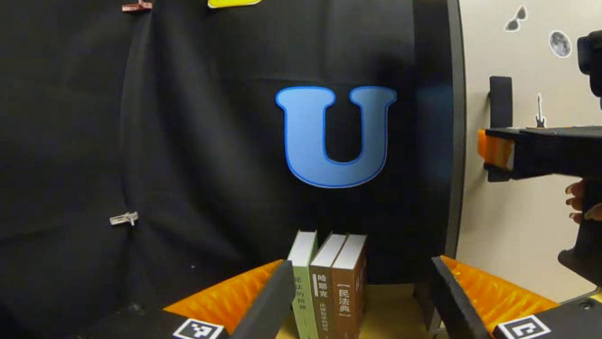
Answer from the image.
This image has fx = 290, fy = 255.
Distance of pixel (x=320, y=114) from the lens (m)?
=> It's about 0.787 meters away.
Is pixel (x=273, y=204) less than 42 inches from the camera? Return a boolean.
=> True
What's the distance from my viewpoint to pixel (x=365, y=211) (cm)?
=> About 82.9 centimeters.
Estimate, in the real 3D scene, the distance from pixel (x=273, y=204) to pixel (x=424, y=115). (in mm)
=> My estimate is 516 millimeters.
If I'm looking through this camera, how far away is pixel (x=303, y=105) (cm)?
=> It's roughly 78.8 centimeters from the lens.
